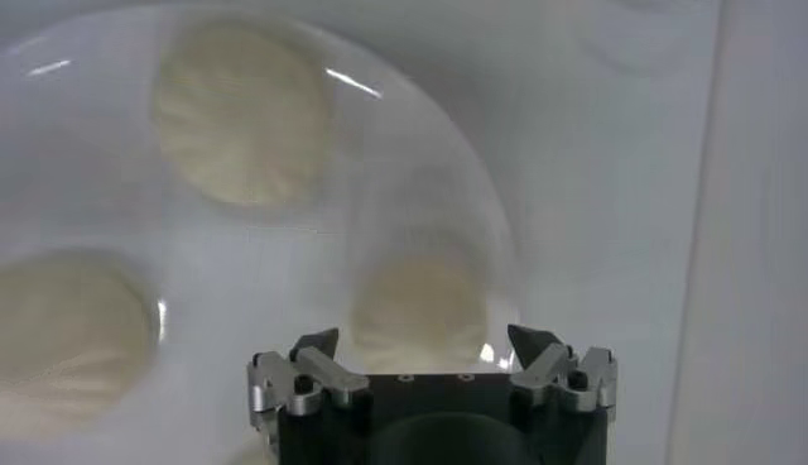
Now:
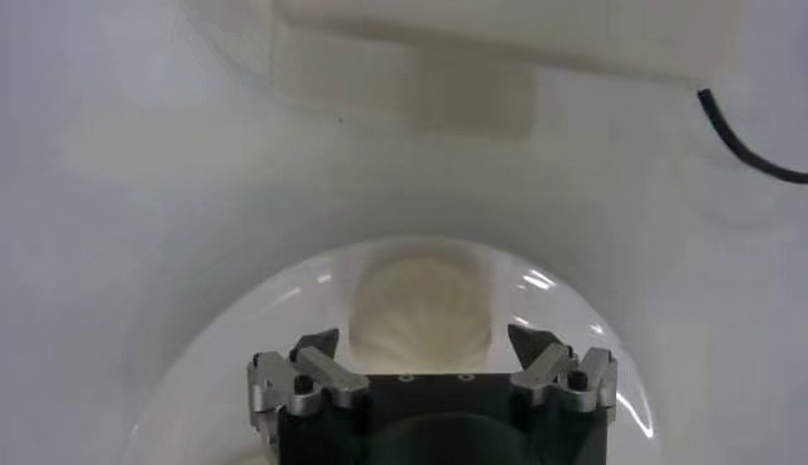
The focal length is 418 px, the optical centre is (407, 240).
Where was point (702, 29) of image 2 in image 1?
out of view
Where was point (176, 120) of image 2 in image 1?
out of view
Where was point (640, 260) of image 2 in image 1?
[518, 89]
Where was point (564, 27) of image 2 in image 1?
out of view
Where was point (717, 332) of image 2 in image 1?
[594, 177]
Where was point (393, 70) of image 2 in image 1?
out of view
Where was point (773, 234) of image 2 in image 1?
[661, 79]
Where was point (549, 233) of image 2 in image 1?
[415, 43]
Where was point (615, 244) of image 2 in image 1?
[490, 66]
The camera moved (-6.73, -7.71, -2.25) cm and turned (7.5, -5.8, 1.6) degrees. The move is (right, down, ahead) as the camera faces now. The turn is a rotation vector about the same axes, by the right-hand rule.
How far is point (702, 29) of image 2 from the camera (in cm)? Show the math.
Same point in image 1: out of view, so can't triangulate
Depth ~ 29.9 cm
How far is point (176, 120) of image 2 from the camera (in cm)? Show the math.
Same point in image 1: out of view, so can't triangulate
Depth ~ 23.3 cm
